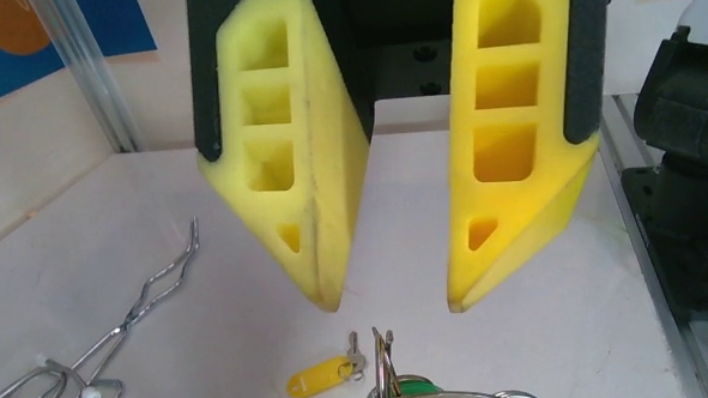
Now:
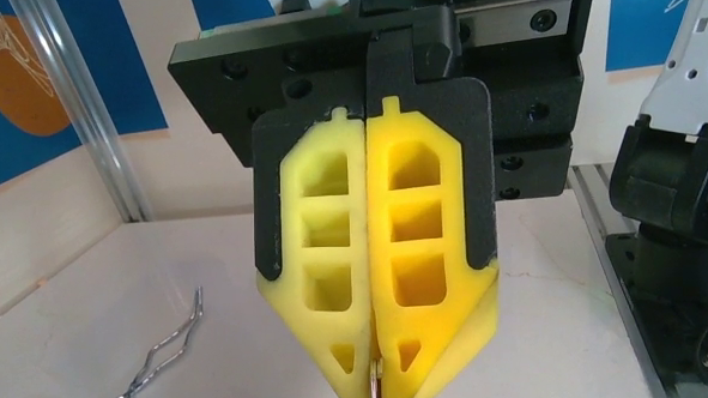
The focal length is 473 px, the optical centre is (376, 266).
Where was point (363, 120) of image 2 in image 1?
moved
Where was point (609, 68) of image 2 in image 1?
out of view
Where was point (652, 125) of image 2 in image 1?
[690, 39]
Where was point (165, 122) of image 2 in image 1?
[154, 43]
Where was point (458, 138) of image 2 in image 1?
moved
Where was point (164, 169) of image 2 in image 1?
[155, 96]
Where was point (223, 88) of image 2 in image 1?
moved
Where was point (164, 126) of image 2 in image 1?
[153, 47]
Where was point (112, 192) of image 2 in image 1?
[100, 120]
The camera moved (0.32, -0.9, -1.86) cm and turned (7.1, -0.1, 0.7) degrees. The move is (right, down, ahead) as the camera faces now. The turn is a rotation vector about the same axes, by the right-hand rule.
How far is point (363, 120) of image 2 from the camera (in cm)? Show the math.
Match in image 1: it moved, so can't triangulate
Estimated depth ≈ 9.9 cm
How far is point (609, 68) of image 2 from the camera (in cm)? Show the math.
Match in image 1: out of view, so can't triangulate
Estimated depth ≈ 59.3 cm
